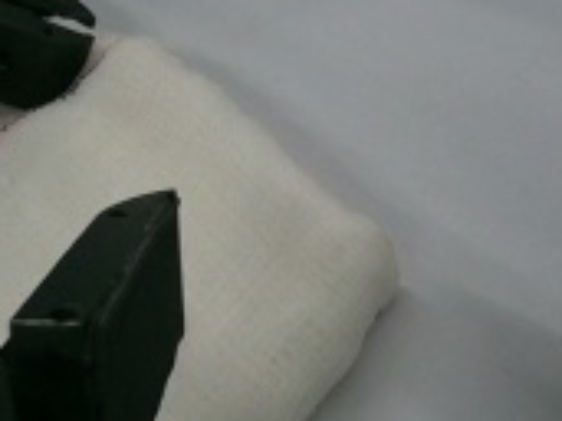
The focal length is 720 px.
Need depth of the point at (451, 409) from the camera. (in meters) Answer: 0.126 m
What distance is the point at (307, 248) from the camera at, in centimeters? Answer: 12.8 cm
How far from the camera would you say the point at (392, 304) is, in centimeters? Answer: 14.0 cm
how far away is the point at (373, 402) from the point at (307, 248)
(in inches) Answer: 1.2 in
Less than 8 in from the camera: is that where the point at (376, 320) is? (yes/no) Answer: Yes
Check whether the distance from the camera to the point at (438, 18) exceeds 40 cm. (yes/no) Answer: No
